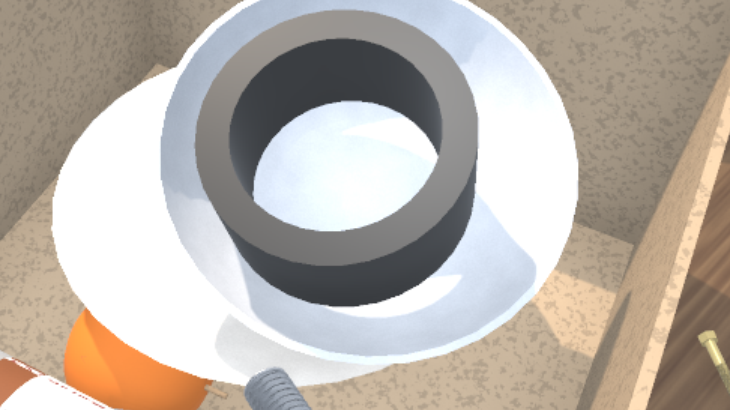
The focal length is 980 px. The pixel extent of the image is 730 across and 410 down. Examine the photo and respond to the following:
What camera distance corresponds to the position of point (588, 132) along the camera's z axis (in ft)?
1.584

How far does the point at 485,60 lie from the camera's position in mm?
411

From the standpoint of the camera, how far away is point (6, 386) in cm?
28.5

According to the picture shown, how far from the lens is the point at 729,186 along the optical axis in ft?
1.836

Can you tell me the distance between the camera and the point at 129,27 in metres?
0.536
